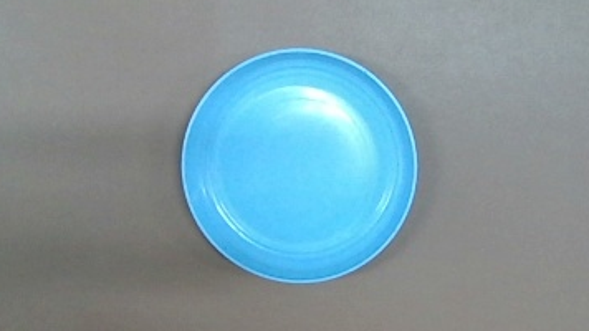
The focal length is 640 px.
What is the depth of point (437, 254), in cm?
56.9
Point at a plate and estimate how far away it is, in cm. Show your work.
Pixel: (300, 146)
Endpoints: (182, 165), (416, 165)
Apparent size = 416 − 182 = 234 px
Physical size ≈ 19.6 cm
Distance from the camera = focal length × physical size ÷ apparent size = 640 × 19.6 ÷ 234 = 53.6 cm
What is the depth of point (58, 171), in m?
0.56
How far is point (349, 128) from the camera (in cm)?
53.9
